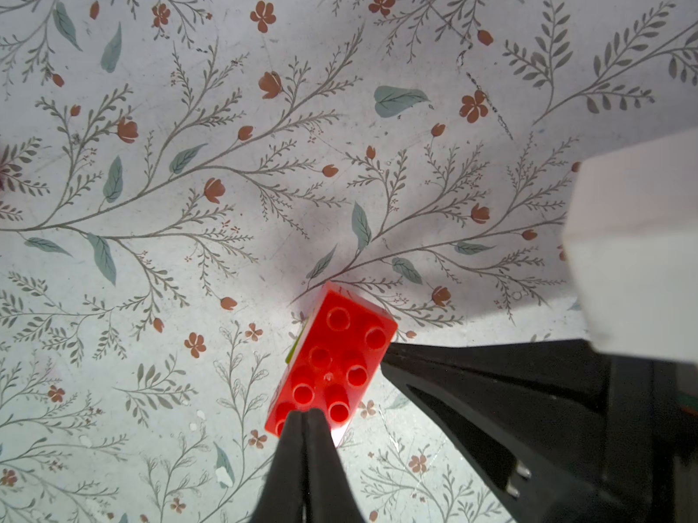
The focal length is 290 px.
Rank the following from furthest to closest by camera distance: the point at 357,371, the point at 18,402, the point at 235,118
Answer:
the point at 18,402 > the point at 235,118 > the point at 357,371

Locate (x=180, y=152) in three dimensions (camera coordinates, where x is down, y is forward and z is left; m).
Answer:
(-0.069, 0.184, 0.114)

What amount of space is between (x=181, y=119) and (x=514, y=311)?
0.24 meters

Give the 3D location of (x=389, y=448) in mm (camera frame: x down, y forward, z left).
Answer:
(119, 205, -26)

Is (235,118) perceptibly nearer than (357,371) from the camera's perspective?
No

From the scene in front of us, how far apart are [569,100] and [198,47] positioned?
22.9 centimetres

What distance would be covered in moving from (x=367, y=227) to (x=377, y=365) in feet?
0.31

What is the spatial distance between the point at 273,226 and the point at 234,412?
128 mm

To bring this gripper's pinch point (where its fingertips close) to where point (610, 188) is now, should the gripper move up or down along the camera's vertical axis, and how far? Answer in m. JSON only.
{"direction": "up", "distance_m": 0.063}

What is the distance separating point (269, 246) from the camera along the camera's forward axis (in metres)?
0.19

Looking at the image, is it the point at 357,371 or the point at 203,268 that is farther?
the point at 203,268

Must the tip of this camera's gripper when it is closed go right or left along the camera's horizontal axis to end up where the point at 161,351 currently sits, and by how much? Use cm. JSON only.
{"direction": "left", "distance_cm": 12.5}

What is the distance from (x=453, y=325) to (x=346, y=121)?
141 mm

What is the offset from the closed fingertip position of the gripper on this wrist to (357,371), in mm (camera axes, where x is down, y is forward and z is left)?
(-7, 28, -15)

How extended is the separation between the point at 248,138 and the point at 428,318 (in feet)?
0.53

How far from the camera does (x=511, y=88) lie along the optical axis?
18.8 cm

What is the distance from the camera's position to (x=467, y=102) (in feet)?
0.61

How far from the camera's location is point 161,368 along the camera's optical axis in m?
0.20

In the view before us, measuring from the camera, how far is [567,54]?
0.19m

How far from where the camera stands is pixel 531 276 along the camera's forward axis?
197 mm

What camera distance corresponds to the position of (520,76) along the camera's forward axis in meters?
0.19

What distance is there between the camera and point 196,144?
0.18 metres

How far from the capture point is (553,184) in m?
0.19

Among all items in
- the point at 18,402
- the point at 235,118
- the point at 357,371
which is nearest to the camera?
the point at 357,371

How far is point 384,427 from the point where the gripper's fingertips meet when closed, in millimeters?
126

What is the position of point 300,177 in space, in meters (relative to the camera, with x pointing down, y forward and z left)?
(-0.053, 0.191, 0.034)
